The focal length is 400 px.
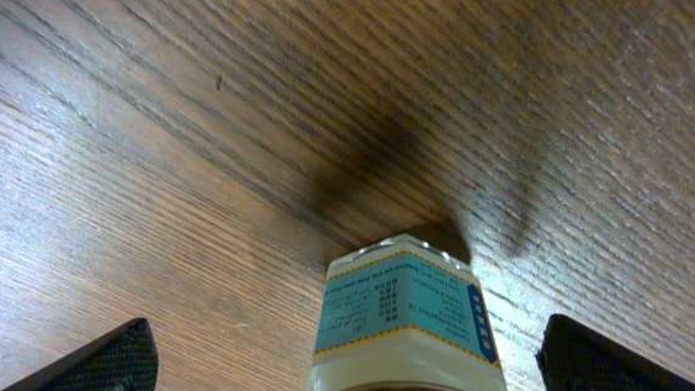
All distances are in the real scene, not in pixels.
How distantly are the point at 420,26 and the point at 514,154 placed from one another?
0.035 m

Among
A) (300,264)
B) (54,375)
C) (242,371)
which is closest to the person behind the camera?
(54,375)

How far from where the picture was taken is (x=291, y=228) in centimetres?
10.6

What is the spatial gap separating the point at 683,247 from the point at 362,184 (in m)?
0.082

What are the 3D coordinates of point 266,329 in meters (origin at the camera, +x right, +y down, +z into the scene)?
(-0.026, 0.044, 0.129)

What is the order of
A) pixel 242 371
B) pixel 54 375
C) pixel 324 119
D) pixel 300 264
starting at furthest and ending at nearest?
pixel 242 371, pixel 300 264, pixel 324 119, pixel 54 375

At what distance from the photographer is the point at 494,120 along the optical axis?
0.086 meters

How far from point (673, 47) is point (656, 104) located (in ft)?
0.037

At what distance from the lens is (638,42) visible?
2.95 inches

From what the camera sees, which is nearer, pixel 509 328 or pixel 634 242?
pixel 634 242

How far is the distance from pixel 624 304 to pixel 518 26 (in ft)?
0.277

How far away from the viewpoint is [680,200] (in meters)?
0.092

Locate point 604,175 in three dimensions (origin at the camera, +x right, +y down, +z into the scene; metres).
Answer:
(0.059, -0.004, 0.090)

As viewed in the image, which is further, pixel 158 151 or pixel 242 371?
pixel 242 371

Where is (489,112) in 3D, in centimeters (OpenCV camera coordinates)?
(3.0, -1.8, 8.5)

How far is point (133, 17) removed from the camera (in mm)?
81

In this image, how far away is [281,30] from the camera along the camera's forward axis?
80 mm

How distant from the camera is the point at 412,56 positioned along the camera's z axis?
80 mm

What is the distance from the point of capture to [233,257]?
0.372 ft

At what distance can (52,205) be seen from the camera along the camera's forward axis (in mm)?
109

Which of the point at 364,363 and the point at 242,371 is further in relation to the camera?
the point at 242,371

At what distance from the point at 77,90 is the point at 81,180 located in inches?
0.99

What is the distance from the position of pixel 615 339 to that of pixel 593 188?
0.186 feet
